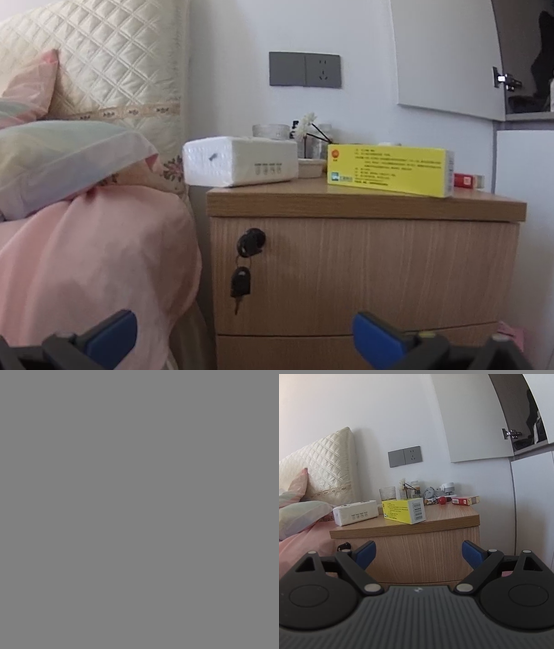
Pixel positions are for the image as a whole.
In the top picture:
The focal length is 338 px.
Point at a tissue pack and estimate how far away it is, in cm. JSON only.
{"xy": [238, 160], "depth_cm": 37.5}
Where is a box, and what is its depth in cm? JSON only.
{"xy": [389, 171], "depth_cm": 35.9}
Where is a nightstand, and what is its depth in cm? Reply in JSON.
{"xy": [366, 206], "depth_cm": 33.4}
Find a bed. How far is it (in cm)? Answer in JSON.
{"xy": [25, 260], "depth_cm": 20.0}
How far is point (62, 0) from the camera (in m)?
0.578
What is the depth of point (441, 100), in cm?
70.3
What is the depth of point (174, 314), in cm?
45.1
